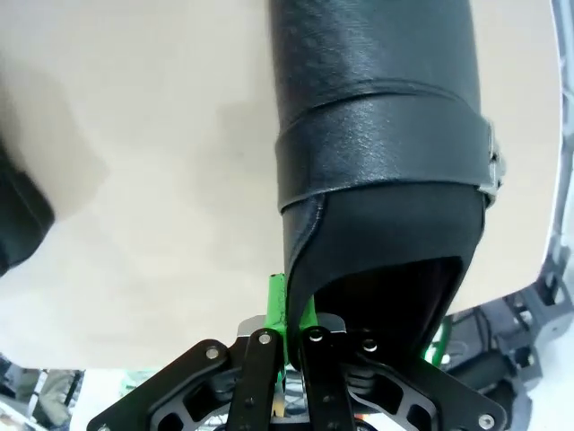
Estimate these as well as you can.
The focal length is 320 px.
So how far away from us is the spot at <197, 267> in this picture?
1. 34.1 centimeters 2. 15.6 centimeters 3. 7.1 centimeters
1.
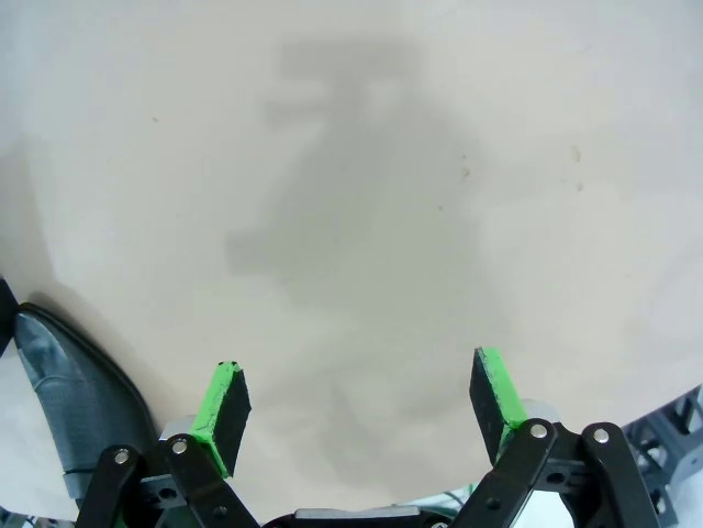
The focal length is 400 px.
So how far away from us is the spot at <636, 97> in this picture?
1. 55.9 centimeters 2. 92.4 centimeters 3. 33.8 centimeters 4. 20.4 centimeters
4.
